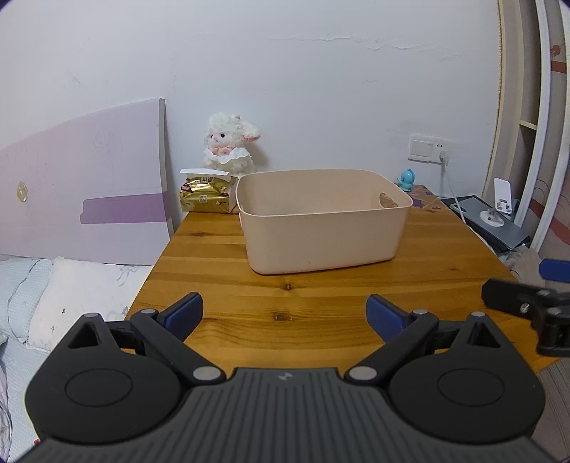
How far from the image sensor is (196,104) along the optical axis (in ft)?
2.34

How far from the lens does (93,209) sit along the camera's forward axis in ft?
2.48

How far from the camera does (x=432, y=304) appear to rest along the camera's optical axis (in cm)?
37.2

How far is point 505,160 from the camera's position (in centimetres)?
77.7

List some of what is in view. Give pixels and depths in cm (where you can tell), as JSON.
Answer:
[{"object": "bed", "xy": [53, 285]}, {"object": "wooden table", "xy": [285, 296], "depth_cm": 40.2}, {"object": "beige plastic bin", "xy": [322, 228], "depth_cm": 38.5}, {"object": "small blue figurine", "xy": [406, 178], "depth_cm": 76.6}, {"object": "white plush lamb", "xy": [230, 146], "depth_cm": 68.1}, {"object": "gold tissue pack", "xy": [207, 194], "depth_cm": 62.8}]

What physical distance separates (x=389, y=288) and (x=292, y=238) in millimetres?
185

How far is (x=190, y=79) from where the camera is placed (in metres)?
0.67

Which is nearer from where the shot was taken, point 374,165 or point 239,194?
point 239,194

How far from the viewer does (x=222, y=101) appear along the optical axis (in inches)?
28.12

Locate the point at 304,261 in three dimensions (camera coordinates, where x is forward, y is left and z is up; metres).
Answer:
(0.417, -0.029, -0.047)

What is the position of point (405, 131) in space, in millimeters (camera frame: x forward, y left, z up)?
(765, -393, 329)

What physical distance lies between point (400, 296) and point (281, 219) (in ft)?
0.74

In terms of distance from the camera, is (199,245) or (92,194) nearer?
(199,245)

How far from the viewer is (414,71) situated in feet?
2.17

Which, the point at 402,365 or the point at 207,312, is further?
the point at 207,312

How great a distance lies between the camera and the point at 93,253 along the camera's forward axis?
2.690 ft

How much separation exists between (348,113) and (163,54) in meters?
0.61

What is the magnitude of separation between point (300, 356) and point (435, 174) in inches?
32.75
